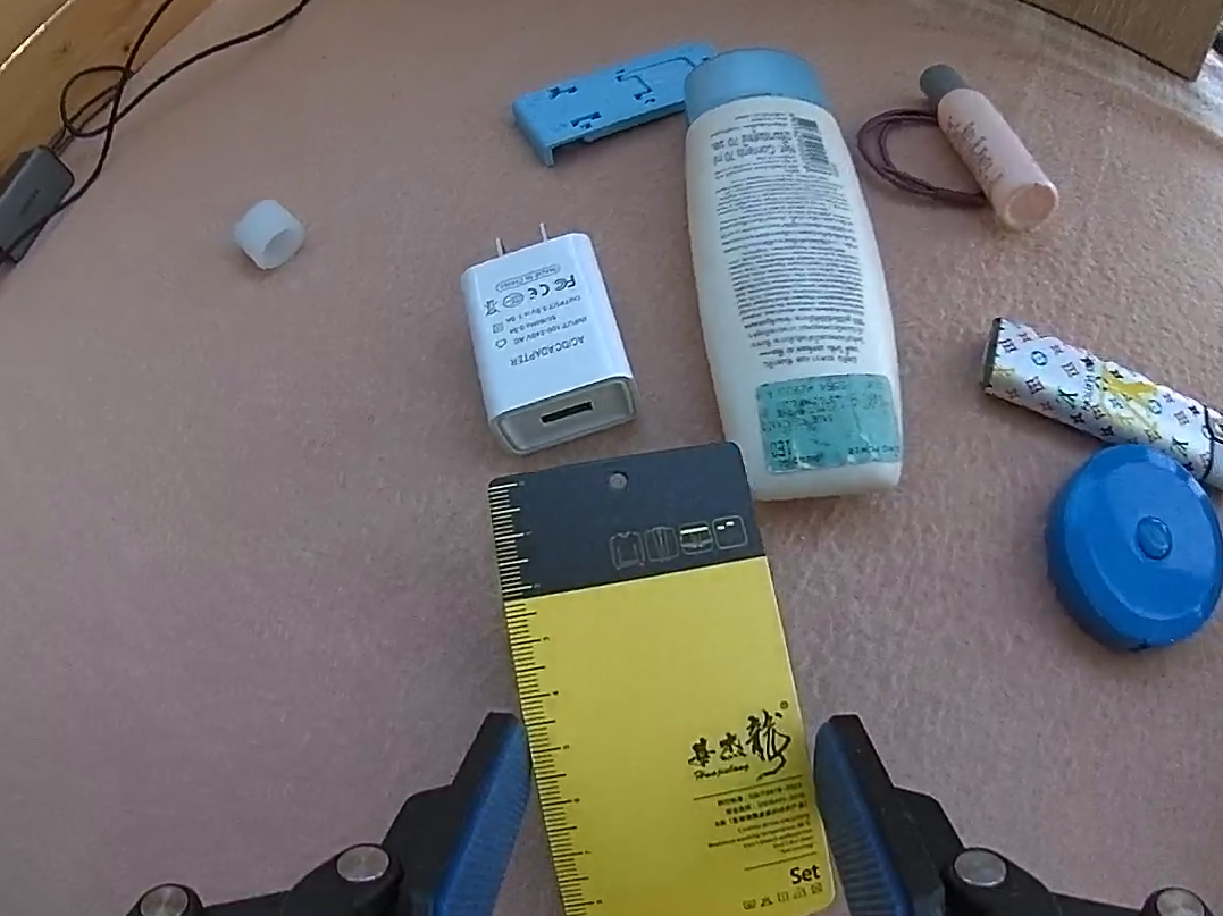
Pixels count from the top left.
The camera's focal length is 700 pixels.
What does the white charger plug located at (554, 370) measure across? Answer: 38mm
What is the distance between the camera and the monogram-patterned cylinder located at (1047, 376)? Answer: 170mm
